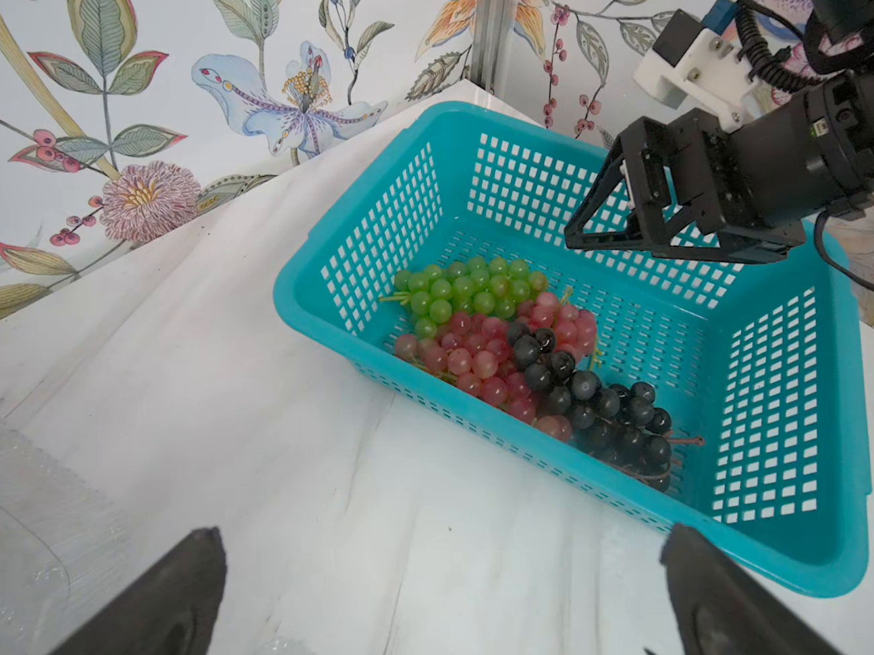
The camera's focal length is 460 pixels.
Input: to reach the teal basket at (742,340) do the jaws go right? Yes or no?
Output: Yes
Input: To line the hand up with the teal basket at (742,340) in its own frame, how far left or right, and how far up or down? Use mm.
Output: Right by 246 mm; down by 112 mm
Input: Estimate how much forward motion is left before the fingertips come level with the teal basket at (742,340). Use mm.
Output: Approximately 259 mm
